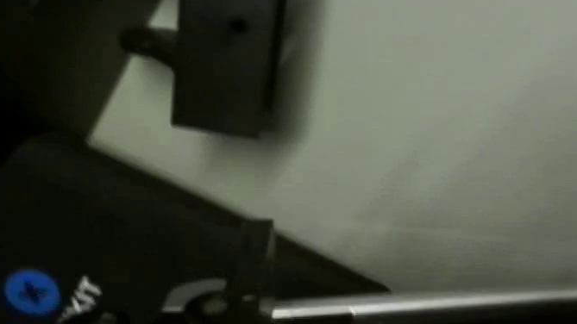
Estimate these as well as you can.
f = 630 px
distance from camera to point 540,315: 0.248 m.
point 360,119 range from camera: 0.253 m.
point 521,314 depth (from camera): 0.248 m.
camera depth of point 322,112: 0.254 m.
